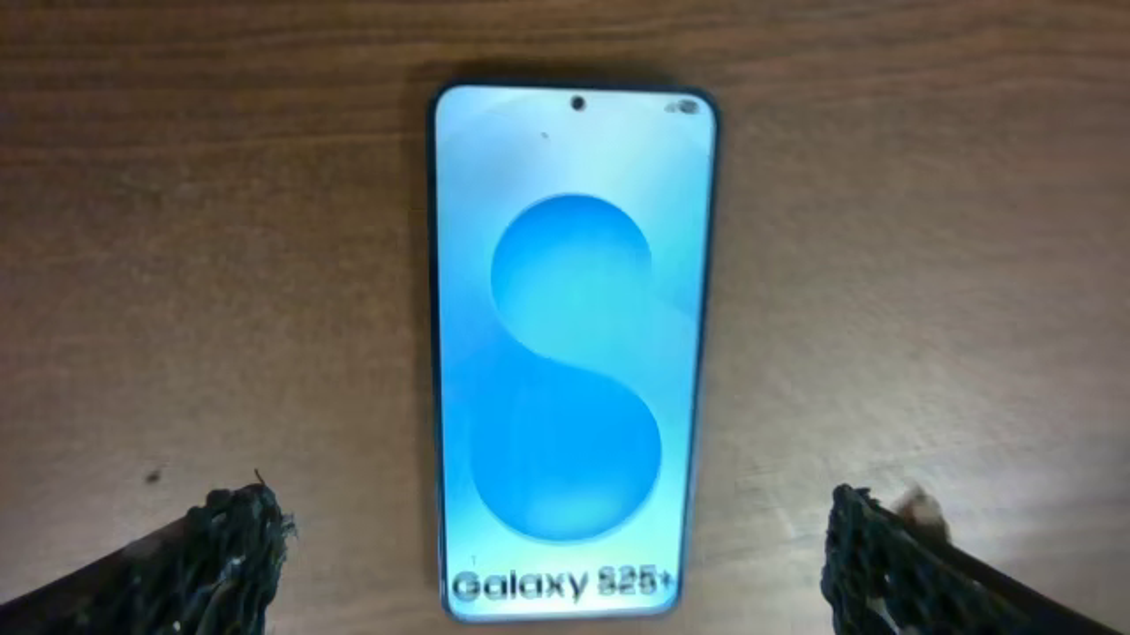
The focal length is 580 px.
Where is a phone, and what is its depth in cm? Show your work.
Position in the image: (574, 164)
Edges: (433, 352), (700, 352)
Apparent size = 700 - 433 = 267 px
True size: about 7.6 cm
Depth = focal length * true size / apparent size = 580 * 7.6 / 267 = 16.5 cm
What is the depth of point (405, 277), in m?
0.16
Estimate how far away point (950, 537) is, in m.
0.20
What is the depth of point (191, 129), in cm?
14.8
